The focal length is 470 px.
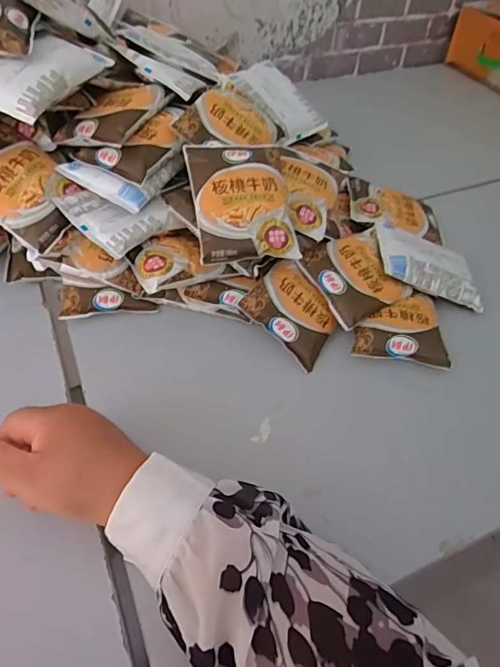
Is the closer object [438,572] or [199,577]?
[199,577]

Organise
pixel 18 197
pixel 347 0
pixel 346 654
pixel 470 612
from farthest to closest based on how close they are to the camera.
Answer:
pixel 470 612, pixel 347 0, pixel 18 197, pixel 346 654

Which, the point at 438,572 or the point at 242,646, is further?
the point at 438,572

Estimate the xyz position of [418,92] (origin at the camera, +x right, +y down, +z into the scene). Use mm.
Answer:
(331, -476, 934)

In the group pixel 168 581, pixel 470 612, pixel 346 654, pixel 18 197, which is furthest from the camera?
pixel 470 612

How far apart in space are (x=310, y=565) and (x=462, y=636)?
1.924m

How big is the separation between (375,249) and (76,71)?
34.8cm

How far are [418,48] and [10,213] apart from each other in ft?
2.957

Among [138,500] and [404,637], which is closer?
[404,637]

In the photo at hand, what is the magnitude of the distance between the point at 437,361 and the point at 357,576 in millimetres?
242

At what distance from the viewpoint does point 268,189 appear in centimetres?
46.4

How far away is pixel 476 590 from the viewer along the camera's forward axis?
5.444 ft

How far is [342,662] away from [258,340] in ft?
0.961

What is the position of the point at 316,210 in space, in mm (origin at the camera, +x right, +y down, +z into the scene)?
(70, -129, 494)

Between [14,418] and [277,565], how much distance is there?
0.681 feet

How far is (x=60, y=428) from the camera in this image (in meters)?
0.322

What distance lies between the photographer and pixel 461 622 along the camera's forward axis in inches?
69.56

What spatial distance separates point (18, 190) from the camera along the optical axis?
0.462 metres

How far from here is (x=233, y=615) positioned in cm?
27.9

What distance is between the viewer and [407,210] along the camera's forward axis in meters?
0.598

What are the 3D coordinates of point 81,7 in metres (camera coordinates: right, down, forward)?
(-0.161, -0.312, 0.454)

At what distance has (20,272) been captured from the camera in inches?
20.09

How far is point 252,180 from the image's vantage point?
46.3 centimetres
